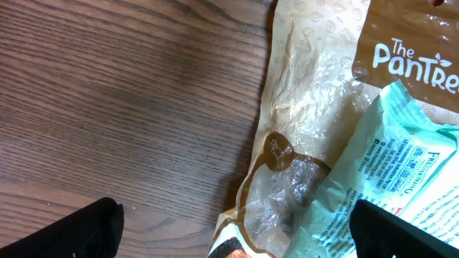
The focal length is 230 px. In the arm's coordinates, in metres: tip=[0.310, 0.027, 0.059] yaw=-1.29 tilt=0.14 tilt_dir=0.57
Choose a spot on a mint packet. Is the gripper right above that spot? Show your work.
Mint packet: at (400, 149)
Spot straight below the gripper: (233, 147)
Error right in the picture: about 0.066 m
Error up in the picture: about 0.028 m
Picture right, in the arm's axes = (cos(yaw), sin(yaw)) = (cos(-1.29), sin(-1.29)) = (0.277, -0.961)
Picture up, in the arm's axes = (-sin(yaw), cos(yaw)) = (0.961, 0.277)
Move = error right * picture right + error up * picture up = 0.066 * (0.277, -0.961) + 0.028 * (0.961, 0.277) = (0.045, -0.056) m
Target = tip + move = (0.310, 0.027) + (0.045, -0.056) = (0.355, -0.029) m
Distance to move = sqrt(0.045^2 + (-0.056)^2) = 0.072 m
Lined up (within 0.02 m)? 0.072 >= 0.02, so no
